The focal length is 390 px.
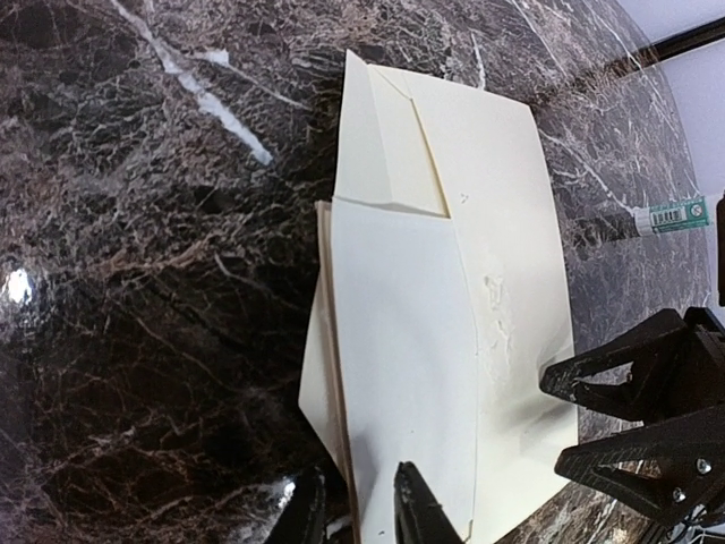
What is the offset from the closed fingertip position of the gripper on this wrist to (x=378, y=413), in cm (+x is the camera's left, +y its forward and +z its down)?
(-0.5, 2.2, -1.1)

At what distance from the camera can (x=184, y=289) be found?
10.0 centimetres

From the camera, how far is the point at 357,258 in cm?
12.0

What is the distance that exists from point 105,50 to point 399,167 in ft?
0.361

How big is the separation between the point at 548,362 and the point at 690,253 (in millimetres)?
412

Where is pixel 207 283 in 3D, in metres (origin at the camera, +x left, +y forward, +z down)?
(0.040, 0.103, 0.003)

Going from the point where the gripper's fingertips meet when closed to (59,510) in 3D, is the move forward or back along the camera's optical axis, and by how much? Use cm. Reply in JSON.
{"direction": "back", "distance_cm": 2.0}

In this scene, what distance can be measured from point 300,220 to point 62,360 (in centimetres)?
8.1

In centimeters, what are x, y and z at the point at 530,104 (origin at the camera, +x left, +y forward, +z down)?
(-10.3, 19.4, -9.7)

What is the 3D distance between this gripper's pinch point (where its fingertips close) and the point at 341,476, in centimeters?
2.3

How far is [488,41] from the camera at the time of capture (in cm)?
18.3

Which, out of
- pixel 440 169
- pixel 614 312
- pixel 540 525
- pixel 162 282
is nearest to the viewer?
pixel 162 282

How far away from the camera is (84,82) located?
87 millimetres

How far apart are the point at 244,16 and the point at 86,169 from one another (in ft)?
0.252

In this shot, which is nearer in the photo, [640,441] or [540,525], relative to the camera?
[640,441]

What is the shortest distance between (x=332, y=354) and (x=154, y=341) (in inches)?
2.00

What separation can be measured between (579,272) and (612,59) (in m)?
0.288

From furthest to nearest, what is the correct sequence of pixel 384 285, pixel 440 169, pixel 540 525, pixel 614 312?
pixel 614 312, pixel 540 525, pixel 440 169, pixel 384 285

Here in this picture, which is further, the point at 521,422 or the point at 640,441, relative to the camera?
the point at 521,422

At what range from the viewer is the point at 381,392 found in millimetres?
116

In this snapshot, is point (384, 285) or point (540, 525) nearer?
point (384, 285)

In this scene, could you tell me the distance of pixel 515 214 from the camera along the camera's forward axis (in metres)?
0.171

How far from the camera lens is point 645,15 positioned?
45.4 centimetres

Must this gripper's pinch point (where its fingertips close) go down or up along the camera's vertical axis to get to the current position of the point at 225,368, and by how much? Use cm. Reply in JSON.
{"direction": "up", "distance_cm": 2.7}

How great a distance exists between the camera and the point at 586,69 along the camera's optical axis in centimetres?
25.5

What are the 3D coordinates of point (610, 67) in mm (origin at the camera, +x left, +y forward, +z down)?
(-259, 294, -207)

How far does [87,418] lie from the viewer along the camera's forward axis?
0.082 metres
